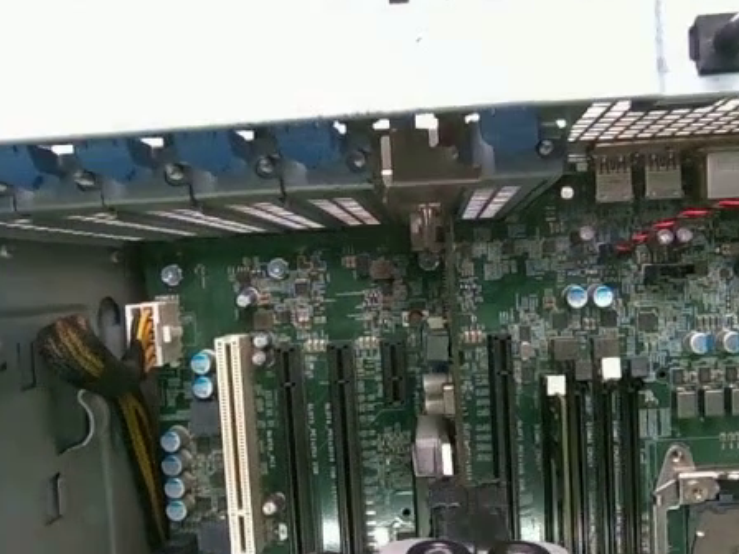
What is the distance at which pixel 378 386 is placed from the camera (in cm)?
25.4

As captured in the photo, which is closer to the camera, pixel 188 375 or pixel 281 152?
pixel 281 152

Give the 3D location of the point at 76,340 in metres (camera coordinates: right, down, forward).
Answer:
(-0.085, 0.019, 0.196)

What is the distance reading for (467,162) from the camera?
0.140m

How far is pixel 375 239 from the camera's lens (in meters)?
0.255

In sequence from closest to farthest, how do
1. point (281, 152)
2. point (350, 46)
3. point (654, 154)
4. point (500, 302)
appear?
point (350, 46)
point (281, 152)
point (654, 154)
point (500, 302)

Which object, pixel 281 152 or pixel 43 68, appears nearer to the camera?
pixel 43 68

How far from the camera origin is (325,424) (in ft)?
0.840

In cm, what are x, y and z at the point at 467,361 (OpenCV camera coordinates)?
(3.8, 3.3, 25.0)

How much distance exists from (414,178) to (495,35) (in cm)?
4.5

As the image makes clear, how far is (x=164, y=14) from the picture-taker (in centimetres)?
10.6

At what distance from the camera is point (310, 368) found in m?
0.257

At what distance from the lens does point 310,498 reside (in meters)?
0.255

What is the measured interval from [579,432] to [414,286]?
86 millimetres

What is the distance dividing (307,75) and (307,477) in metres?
0.188

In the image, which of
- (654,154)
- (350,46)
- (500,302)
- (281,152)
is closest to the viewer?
(350,46)

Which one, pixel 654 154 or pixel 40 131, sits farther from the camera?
pixel 654 154

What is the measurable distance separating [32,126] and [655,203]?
0.209m

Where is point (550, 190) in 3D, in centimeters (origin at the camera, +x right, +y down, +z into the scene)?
(6.9, -3.3, 24.5)

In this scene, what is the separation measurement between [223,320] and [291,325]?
0.027 metres

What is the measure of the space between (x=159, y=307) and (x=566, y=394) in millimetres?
154

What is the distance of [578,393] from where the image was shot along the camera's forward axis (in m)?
0.237

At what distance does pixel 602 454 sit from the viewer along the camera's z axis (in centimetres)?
24.3
